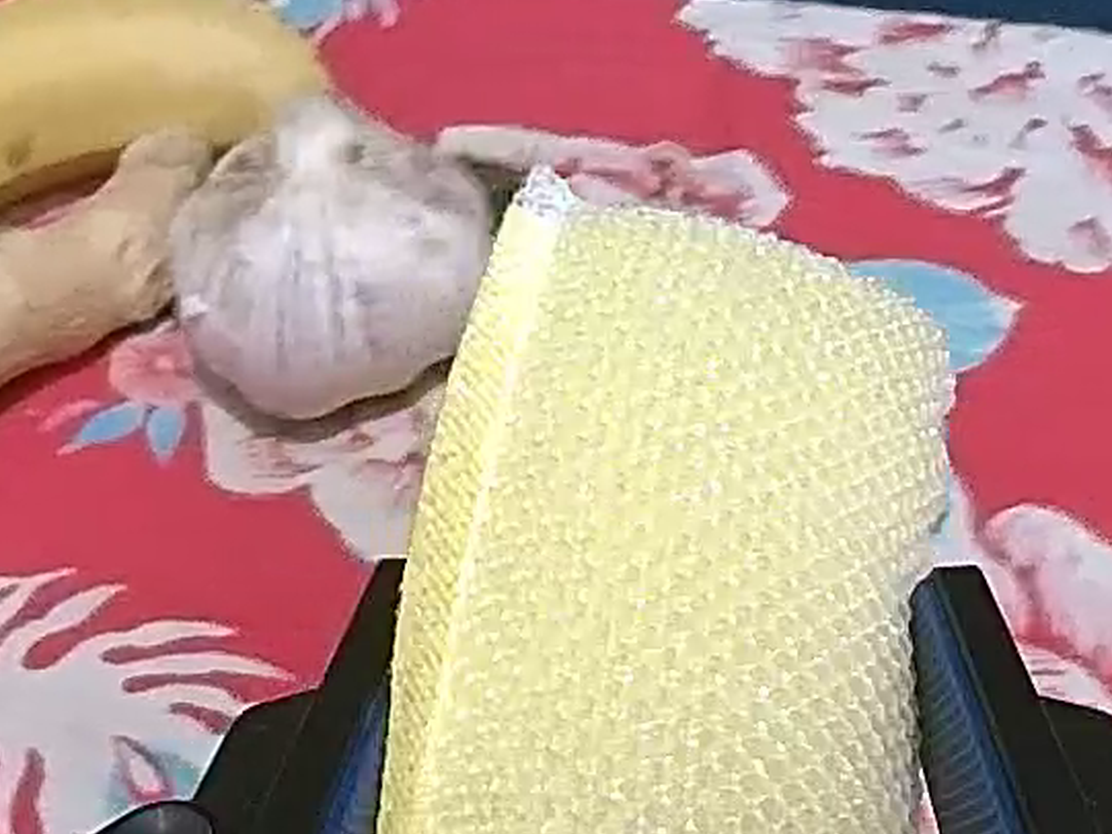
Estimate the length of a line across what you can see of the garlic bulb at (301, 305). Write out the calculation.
Real span ≈ 5.0 cm
Endpoints: (251, 405), (391, 130)
Span in pixels = √((391 - 251)² + (405 - 130)²) = 309 px
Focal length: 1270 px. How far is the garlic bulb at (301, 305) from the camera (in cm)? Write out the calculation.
Depth = focal length · real span / span in pixels = 1270 · 5.0 / 309 = 20.6 cm
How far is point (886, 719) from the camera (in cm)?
10.8
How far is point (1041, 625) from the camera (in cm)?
19.1
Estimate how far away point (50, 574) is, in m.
0.17
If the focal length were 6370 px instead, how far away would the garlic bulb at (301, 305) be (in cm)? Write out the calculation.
Depth = focal length · real span / span in pixels = 6370 · 5.0 / 309 = 103.1 cm
